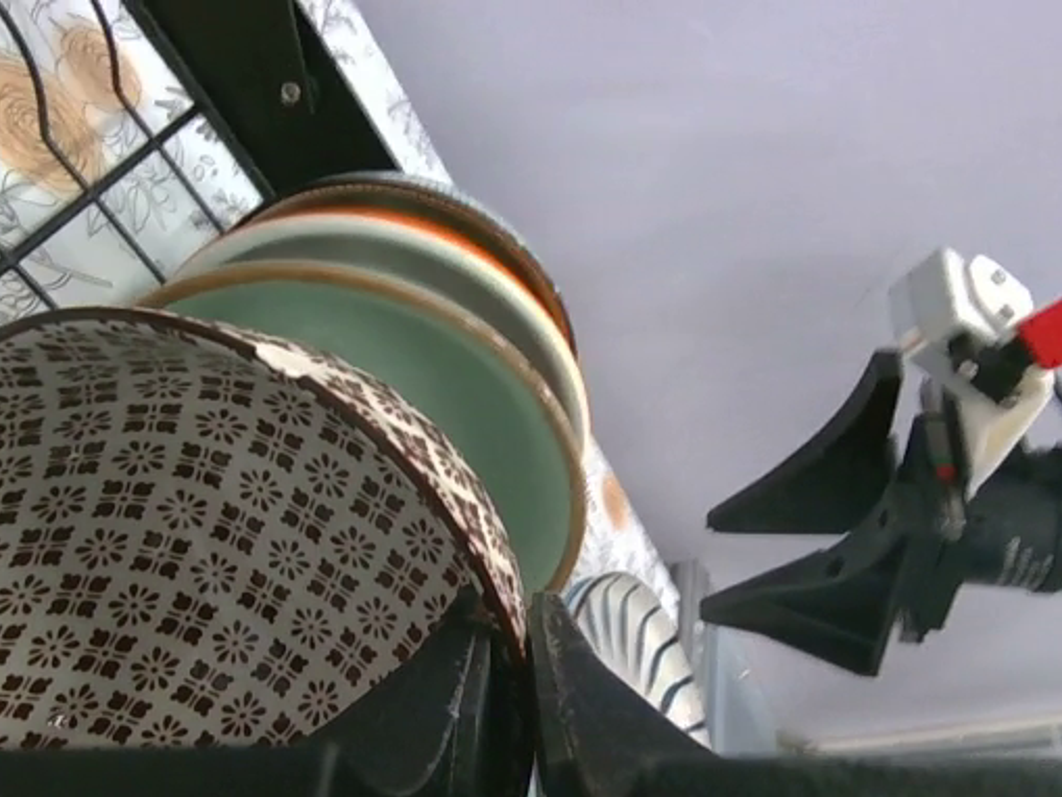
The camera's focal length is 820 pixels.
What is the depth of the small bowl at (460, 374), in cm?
18.4
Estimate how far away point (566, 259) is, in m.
0.53
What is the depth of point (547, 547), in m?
0.20
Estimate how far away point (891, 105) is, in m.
0.44
